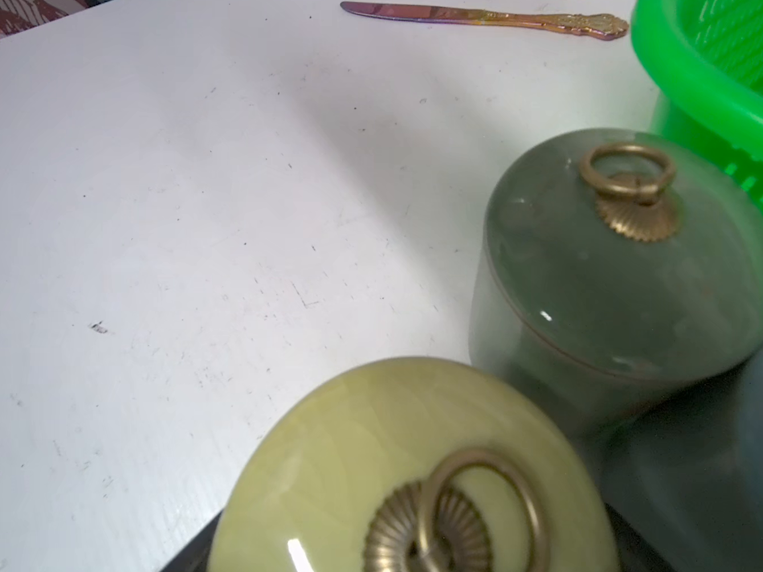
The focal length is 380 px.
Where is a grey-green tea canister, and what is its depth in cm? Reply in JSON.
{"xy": [627, 290], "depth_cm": 9.3}
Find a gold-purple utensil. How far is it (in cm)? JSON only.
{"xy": [604, 27], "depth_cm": 29.3}
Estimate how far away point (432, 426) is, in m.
0.077
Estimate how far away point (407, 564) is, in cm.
6.3
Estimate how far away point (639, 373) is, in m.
0.090
